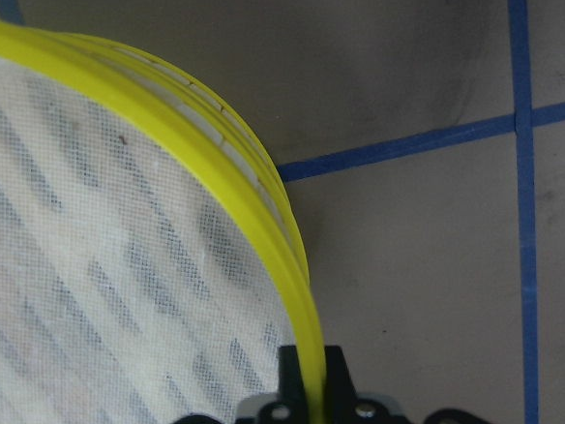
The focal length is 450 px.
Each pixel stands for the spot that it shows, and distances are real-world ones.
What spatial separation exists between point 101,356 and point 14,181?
0.232 feet

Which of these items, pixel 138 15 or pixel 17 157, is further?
pixel 138 15

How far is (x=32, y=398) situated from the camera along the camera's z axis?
172 millimetres

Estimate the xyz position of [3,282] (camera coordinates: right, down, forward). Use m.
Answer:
(-0.098, 0.025, 0.157)

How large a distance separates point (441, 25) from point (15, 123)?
0.194 metres

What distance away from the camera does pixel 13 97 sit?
0.426 ft

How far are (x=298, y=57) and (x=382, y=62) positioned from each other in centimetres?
4.3

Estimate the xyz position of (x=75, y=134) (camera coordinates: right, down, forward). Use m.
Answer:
(-0.063, -0.024, 0.136)

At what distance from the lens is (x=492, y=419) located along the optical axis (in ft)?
0.987

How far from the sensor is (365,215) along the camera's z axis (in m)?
0.249

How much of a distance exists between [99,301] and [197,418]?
0.240ft

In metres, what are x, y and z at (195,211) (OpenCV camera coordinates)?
(-0.028, 0.000, 0.145)

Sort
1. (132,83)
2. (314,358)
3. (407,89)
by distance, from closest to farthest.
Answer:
(132,83)
(314,358)
(407,89)

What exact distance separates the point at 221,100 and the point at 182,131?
0.124 m

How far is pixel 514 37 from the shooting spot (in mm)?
229

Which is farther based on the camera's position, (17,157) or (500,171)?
(500,171)

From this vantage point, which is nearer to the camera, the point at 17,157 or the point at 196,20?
the point at 17,157

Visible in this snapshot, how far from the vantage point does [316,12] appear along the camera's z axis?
0.216 meters

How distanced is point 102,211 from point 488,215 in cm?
20.7

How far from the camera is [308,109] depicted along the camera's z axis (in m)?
0.228

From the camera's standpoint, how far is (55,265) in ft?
0.511

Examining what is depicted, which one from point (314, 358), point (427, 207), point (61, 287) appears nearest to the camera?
point (314, 358)

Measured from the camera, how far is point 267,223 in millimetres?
111
